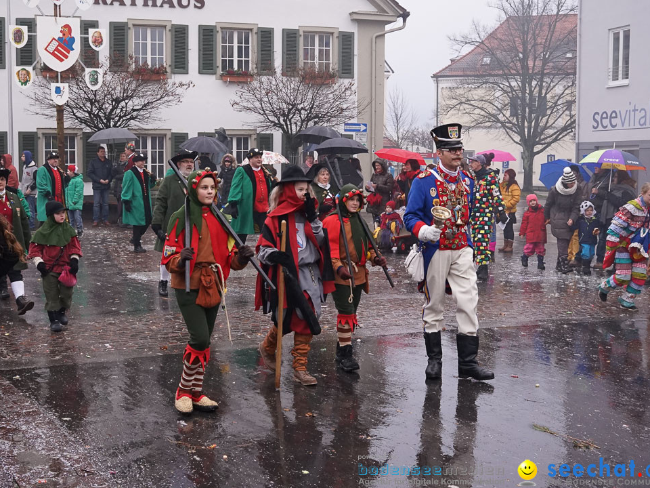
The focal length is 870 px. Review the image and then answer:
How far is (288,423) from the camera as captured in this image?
19.7ft

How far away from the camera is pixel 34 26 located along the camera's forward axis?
26872 mm

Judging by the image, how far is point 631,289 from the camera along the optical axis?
36.0ft

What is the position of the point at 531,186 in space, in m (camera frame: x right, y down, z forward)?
(12.48, -3.50, 52.67)

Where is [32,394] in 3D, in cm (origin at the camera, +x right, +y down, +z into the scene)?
(-225, 115, 661)

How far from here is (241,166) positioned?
14.0 meters

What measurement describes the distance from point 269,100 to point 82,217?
280 inches

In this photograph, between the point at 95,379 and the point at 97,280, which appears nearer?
the point at 95,379

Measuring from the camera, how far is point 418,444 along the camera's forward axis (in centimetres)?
560

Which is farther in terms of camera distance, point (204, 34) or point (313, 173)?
point (204, 34)

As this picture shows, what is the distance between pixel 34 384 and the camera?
22.6 feet

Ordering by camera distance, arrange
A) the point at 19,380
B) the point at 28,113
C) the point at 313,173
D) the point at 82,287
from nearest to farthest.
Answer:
the point at 19,380, the point at 313,173, the point at 82,287, the point at 28,113

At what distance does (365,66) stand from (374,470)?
1030 inches

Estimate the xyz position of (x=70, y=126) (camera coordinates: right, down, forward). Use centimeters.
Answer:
(-812, -374, 2745)

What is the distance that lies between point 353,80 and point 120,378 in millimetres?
23997

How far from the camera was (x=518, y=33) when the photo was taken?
179 ft

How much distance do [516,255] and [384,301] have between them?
21.5 ft

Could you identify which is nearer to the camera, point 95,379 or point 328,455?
point 328,455

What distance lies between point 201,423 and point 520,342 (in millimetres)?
4065

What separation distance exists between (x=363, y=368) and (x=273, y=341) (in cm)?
87

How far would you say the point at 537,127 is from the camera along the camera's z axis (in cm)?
5274

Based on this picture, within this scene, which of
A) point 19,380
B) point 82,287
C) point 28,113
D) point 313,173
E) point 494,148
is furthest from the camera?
point 494,148

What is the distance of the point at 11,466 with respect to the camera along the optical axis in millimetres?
5054
